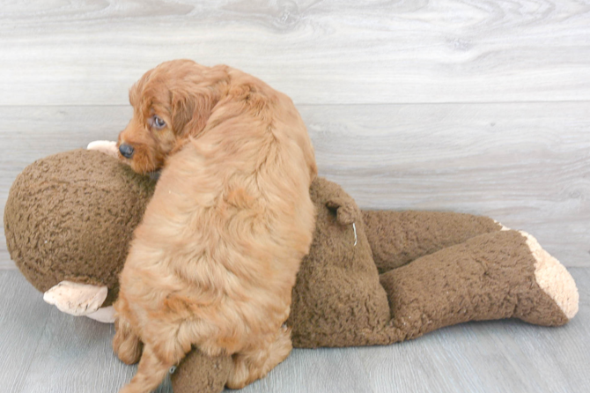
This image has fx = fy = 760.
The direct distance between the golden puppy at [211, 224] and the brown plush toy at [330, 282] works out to 17.2 centimeters.
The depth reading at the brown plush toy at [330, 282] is 76.3 centimeters.
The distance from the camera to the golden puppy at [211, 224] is 65.8 centimeters.
